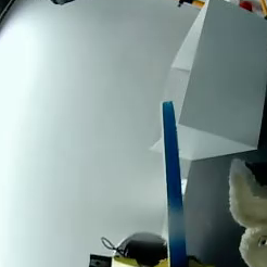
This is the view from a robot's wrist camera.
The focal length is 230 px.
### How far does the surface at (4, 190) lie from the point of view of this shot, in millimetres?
1511mm.

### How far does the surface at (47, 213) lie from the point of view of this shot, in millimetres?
1496mm.

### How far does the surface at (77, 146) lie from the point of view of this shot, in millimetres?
1588mm.

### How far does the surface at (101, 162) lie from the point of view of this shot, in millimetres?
1574mm.

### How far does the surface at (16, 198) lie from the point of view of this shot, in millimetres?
1504mm.

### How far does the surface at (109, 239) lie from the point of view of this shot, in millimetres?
1487mm.

